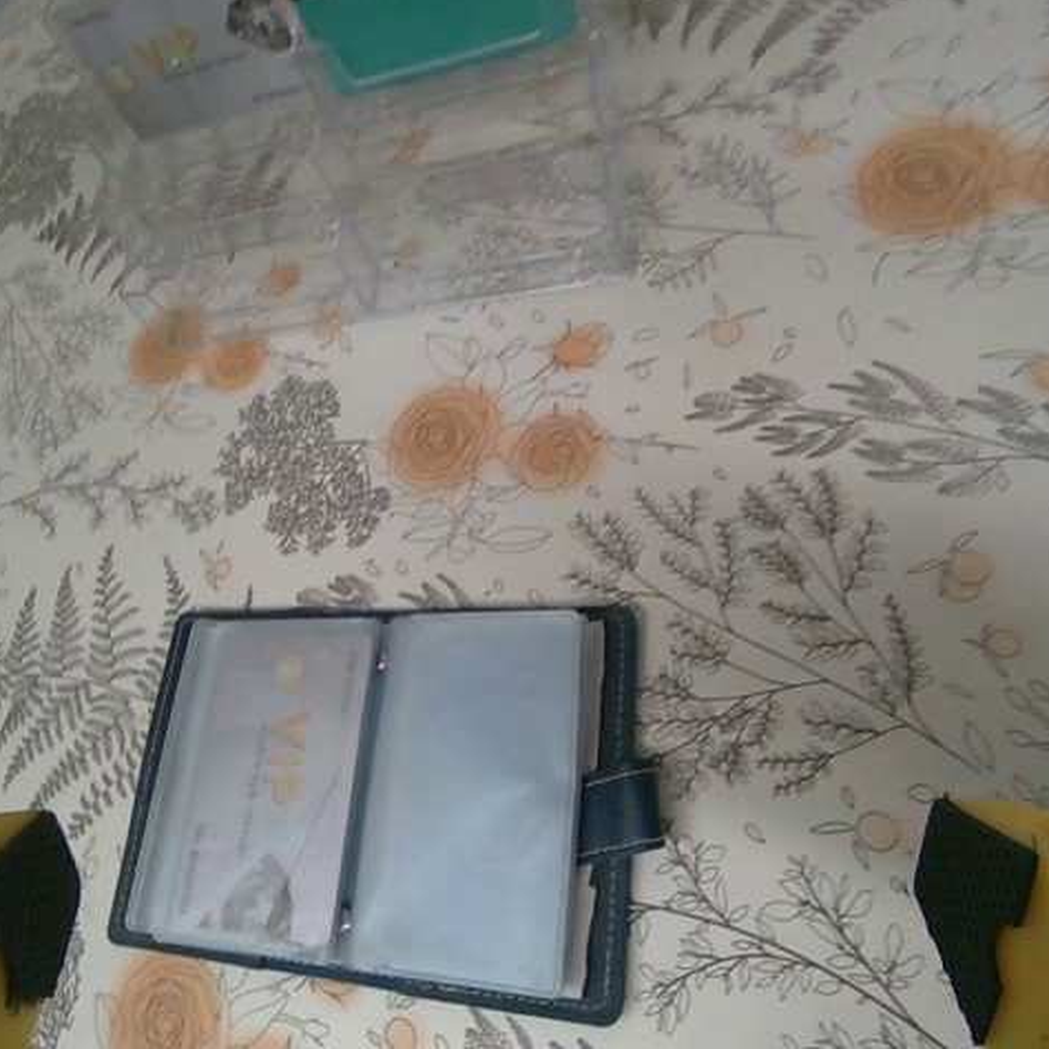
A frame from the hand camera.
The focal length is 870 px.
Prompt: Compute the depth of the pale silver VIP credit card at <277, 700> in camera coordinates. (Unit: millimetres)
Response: About 263 millimetres.

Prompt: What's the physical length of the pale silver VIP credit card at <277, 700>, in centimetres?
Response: About 9.3 centimetres.

